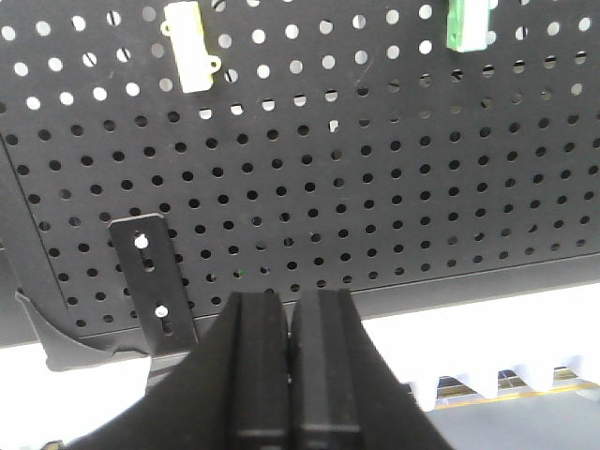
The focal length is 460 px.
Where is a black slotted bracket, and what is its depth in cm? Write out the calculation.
Position in the image: (154, 276)
Endpoints: (129, 292), (181, 277)
Size in pixels = √((181 − 129)² + (292 − 277)²) = 54 px
Physical size ≈ 3.0 cm
Depth = focal length × physical size / size in pixels = 460 × 3.0 / 54 = 25.6 cm
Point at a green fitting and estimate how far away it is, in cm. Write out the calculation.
Position in the image: (469, 24)
Endpoints: (447, 26), (487, 26)
Size in pixels = 487 − 447 = 40 px
Physical size ≈ 1.9 cm
Depth = focal length × physical size / size in pixels = 460 × 1.9 / 40 = 21.9 cm
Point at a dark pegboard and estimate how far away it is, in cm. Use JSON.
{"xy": [374, 187], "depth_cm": 25.1}
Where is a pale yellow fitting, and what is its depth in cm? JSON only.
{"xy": [189, 46], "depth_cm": 20.1}
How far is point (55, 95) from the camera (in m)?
0.219
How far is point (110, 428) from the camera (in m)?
0.061
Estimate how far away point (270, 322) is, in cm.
9.6
